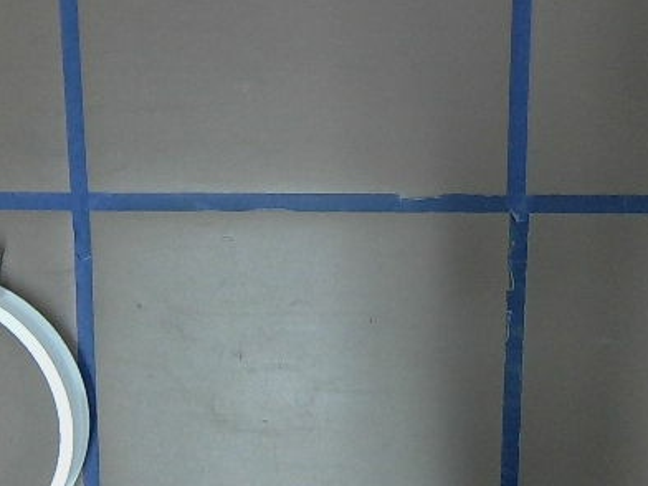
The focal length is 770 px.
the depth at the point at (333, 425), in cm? Its depth is about 42.6 cm.
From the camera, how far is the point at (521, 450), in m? About 0.417 m from the camera.
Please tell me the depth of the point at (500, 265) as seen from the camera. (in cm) Estimated at 41.1 cm.
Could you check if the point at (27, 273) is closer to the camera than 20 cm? no
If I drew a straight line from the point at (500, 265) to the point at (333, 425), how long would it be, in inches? Looks like 5.1 in.
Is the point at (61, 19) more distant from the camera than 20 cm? yes
